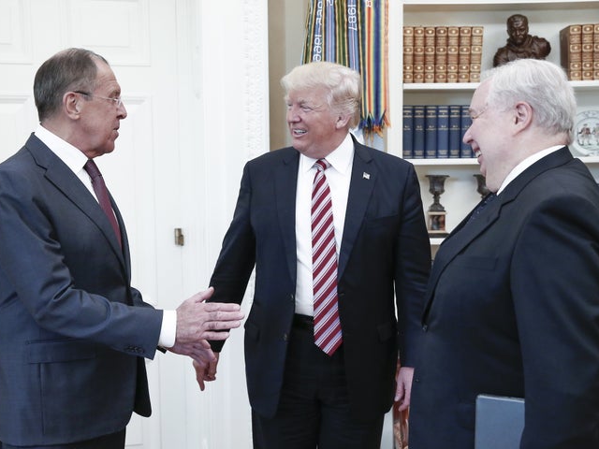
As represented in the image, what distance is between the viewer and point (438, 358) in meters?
1.45

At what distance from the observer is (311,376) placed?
203 centimetres

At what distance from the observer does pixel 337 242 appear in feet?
6.68

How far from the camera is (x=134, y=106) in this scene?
2.84 metres

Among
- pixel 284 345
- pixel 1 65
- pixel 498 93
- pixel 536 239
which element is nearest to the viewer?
pixel 536 239

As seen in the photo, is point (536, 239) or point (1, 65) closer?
point (536, 239)

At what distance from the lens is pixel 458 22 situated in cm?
339

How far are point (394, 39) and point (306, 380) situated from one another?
62.9 inches

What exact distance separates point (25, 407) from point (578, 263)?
1259 mm

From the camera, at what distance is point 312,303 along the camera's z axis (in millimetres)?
2041

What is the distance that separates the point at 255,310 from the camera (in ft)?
6.91

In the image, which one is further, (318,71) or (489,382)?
(318,71)

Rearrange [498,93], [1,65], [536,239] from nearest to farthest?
[536,239] < [498,93] < [1,65]

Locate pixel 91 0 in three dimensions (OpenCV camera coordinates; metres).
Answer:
(-0.85, -0.91, 2.76)

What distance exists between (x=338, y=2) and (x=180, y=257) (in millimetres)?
1269

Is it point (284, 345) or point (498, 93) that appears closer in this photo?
point (498, 93)

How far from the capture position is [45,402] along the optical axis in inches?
62.9

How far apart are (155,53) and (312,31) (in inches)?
26.2

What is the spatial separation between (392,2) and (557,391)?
85.0 inches

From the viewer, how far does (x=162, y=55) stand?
2849mm

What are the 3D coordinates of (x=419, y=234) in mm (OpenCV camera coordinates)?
(374, 31, 2089)

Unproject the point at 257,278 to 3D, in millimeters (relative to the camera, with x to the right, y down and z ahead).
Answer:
(-131, 169, 2119)

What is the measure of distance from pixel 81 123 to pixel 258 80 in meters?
1.08
